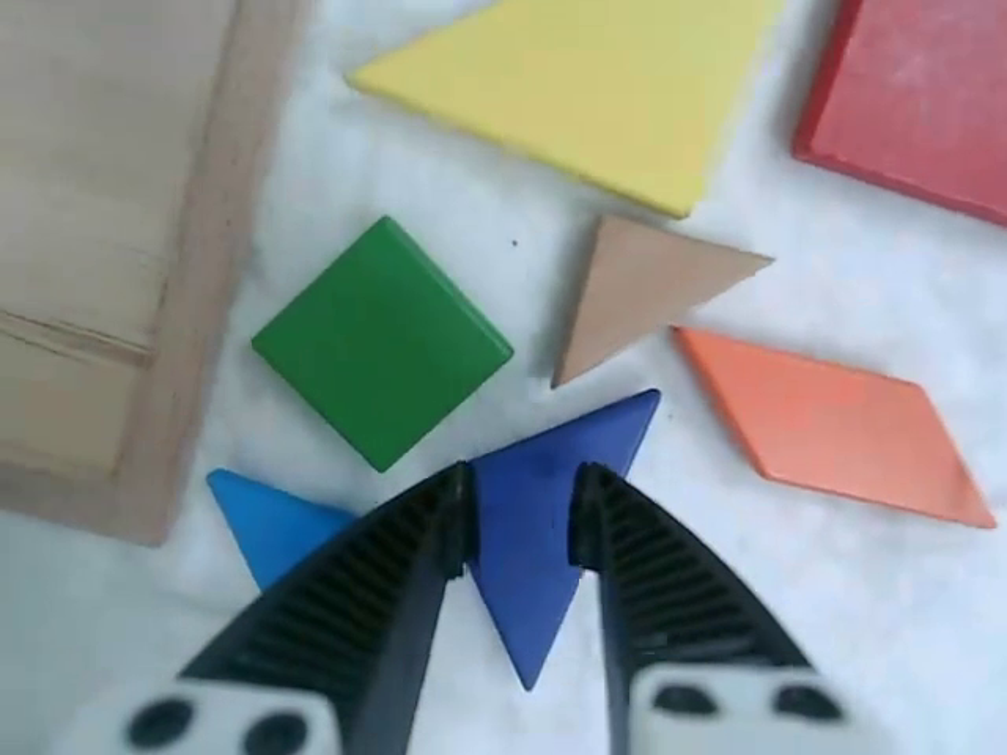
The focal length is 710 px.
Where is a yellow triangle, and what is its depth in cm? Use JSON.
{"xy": [614, 90], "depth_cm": 12.9}
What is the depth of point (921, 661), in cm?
15.1
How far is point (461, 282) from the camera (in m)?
0.14
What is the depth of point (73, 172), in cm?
13.6
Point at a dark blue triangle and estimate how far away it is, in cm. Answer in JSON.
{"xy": [526, 578], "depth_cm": 14.5}
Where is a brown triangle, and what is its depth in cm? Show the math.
Position in the image: (649, 276)
Edges: (603, 217), (663, 324)
Apparent size = √((663 − 603)² + (324 − 217)²) = 123 px
Real size ≈ 2.4 cm
Depth = focal length × real size / apparent size = 710 × 2.4 / 123 = 13.9 cm
